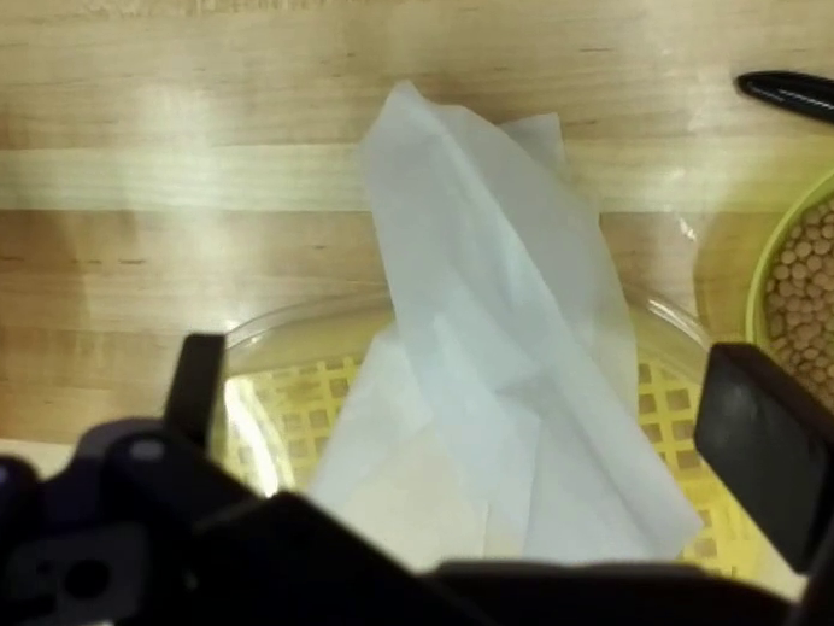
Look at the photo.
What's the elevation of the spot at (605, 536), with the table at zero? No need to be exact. 12 cm
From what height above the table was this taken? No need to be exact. 34 cm
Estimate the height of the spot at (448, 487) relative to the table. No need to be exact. 7 cm
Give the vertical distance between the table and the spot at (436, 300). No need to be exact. 8 cm
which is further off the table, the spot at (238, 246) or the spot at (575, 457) the spot at (575, 457)
